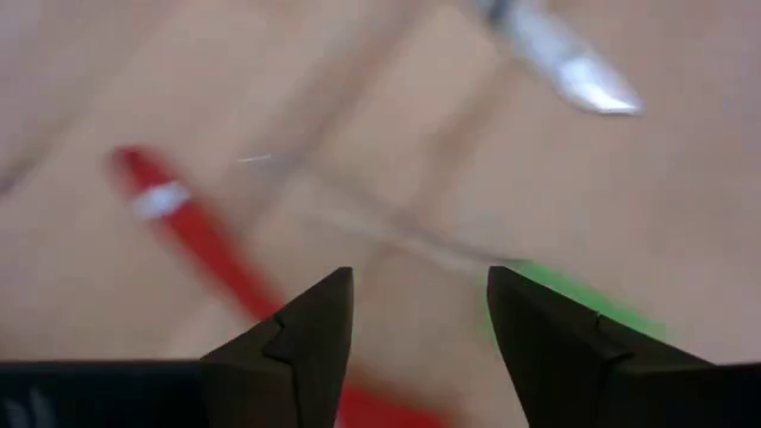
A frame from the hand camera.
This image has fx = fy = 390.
In the wrist-mounted camera's picture, how far above or below the tool's aim does the knife blade at (559, 65) appear? (in inches) Roughly is fine. Write numbers in words. Up: two inches
Can you tell me the distance from the gripper's fingers to the red spoon at (195, 238)? (in inches) Roughly is fine. Write numbers in words. Four inches
How far does the camera sit from the knife blade at (559, 65)? (in inches) Roughly is fine. Write numbers in words. Six inches
Is the knife blade at (559, 65) left or right of the robot hand? Right
